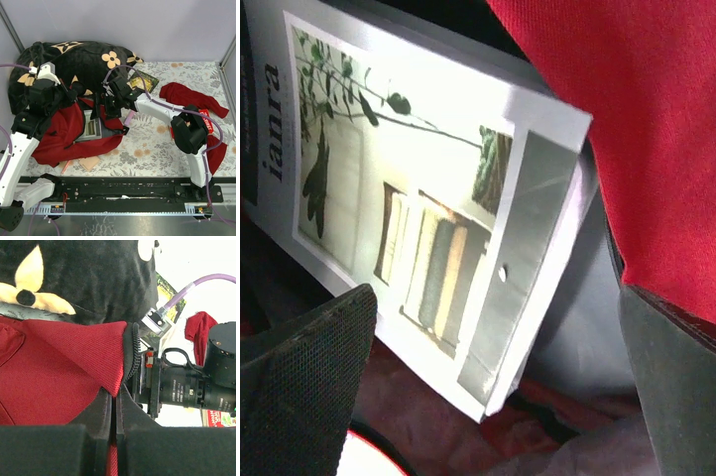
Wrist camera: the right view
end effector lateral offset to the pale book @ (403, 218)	5 cm to the left
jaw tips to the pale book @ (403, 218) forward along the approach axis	6 cm
